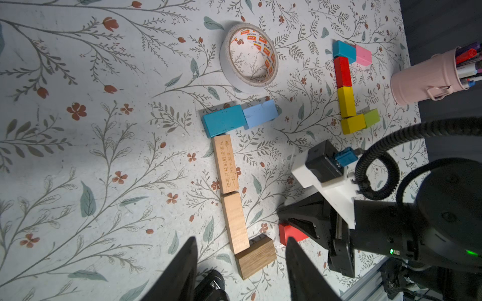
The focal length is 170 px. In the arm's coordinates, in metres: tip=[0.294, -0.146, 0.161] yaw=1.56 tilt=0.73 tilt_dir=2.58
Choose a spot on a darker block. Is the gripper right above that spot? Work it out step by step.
Darker block: at (256, 256)
Where the gripper would land: (194, 204)
Error right in the image ≈ 0.087 m
Error up in the image ≈ -0.072 m
Image right, in the arm's axes = (cos(yaw), sin(yaw)) = (cos(1.56), sin(1.56)) = (0.011, 1.000)
Image up, in the arm's axes = (-sin(yaw), cos(yaw)) = (-1.000, 0.011)
Move = error right × image right + error up × image up = 0.087 × (0.011, 1.000) + (-0.072) × (-1.000, 0.011) = (0.073, 0.086) m
New position = tip + move = (0.294, -0.146) + (0.073, 0.086) = (0.367, -0.060) m
Distance to move = √(0.073² + 0.086²) = 0.113 m
Lined up (within 0.02 m)? 0.113 ≥ 0.02, so no
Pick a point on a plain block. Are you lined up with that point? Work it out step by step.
Plain block: at (234, 223)
Where the gripper would land: (194, 204)
Error right in the image ≈ 0.052 m
Error up in the image ≈ -0.026 m
Image right, in the arm's axes = (cos(yaw), sin(yaw)) = (cos(1.56), sin(1.56)) = (0.011, 1.000)
Image up, in the arm's axes = (-sin(yaw), cos(yaw)) = (-1.000, 0.011)
Move = error right × image right + error up × image up = 0.052 × (0.011, 1.000) + (-0.026) × (-1.000, 0.011) = (0.027, 0.052) m
New position = tip + move = (0.294, -0.146) + (0.027, 0.052) = (0.321, -0.094) m
Distance to move = √(0.027² + 0.052²) = 0.059 m
Lined up (within 0.02 m)? 0.059 ≥ 0.02, so no
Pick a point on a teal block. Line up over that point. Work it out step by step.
Teal block: at (224, 122)
Where the gripper would land: (194, 204)
Error right in the image ≈ 0.034 m
Error up in the image ≈ 0.104 m
Image right, in the arm's axes = (cos(yaw), sin(yaw)) = (cos(1.56), sin(1.56)) = (0.011, 1.000)
Image up, in the arm's axes = (-sin(yaw), cos(yaw)) = (-1.000, 0.011)
Move = error right × image right + error up × image up = 0.034 × (0.011, 1.000) + 0.104 × (-1.000, 0.011) = (-0.104, 0.035) m
New position = tip + move = (0.294, -0.146) + (-0.104, 0.035) = (0.190, -0.111) m
Distance to move = √((-0.104)² + 0.035²) = 0.110 m
Lined up before the move (within 0.02 m)? 0.110 ≥ 0.02, so no
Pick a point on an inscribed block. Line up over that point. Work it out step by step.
Inscribed block: at (225, 164)
Where the gripper would land: (194, 204)
Error right in the image ≈ 0.037 m
Error up in the image ≈ 0.050 m
Image right, in the arm's axes = (cos(yaw), sin(yaw)) = (cos(1.56), sin(1.56)) = (0.011, 1.000)
Image up, in the arm's axes = (-sin(yaw), cos(yaw)) = (-1.000, 0.011)
Move = error right × image right + error up × image up = 0.037 × (0.011, 1.000) + 0.050 × (-1.000, 0.011) = (-0.050, 0.038) m
New position = tip + move = (0.294, -0.146) + (-0.050, 0.038) = (0.244, -0.108) m
Distance to move = √((-0.050)² + 0.038²) = 0.063 m
Lined up before the move (within 0.02 m)? 0.063 ≥ 0.02, so no
